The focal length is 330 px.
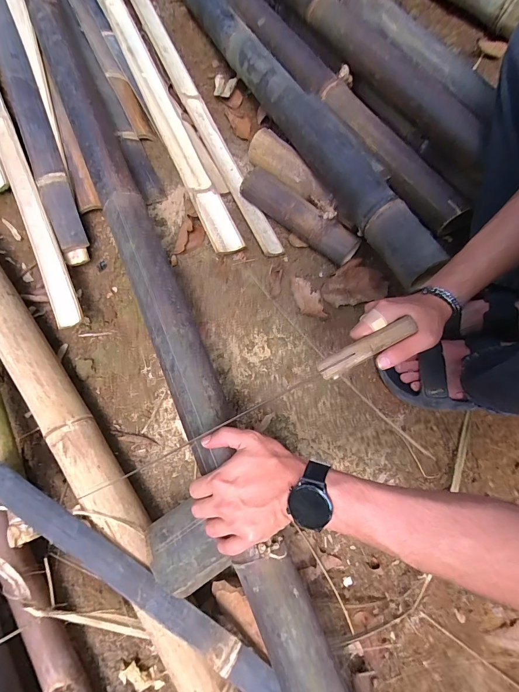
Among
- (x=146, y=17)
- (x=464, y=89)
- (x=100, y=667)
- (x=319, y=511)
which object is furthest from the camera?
(x=146, y=17)

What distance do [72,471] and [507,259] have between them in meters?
0.598

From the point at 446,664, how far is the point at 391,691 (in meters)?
0.082

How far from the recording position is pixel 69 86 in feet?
1.824

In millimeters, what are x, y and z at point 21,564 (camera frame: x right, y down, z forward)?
(-313, 289, 441)

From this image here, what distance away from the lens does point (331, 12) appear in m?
0.619

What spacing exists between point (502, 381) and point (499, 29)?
0.821 m

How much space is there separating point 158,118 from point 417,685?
39.35 inches

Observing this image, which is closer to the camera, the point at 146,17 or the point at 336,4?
the point at 336,4

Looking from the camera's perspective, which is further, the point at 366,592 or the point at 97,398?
the point at 97,398

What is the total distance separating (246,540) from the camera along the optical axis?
12.92 inches

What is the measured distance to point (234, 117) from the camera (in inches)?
27.48

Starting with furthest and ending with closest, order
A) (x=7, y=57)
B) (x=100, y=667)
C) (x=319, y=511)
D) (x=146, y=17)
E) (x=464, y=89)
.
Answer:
(x=146, y=17) > (x=7, y=57) > (x=464, y=89) > (x=100, y=667) > (x=319, y=511)

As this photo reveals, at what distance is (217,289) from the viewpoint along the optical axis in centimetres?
59.4

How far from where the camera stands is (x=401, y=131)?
0.648m

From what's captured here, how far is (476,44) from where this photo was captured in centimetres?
71.0

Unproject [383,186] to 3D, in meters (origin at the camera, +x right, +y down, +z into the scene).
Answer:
(0.183, -0.235, 0.493)

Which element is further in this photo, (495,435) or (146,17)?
(146,17)

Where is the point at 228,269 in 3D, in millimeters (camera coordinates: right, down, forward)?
(-56, -139, 609)

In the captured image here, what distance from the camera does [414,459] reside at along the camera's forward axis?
0.515 meters

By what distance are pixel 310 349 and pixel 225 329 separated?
150mm

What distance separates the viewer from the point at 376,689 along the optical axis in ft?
1.450

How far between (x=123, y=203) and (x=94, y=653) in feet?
2.057
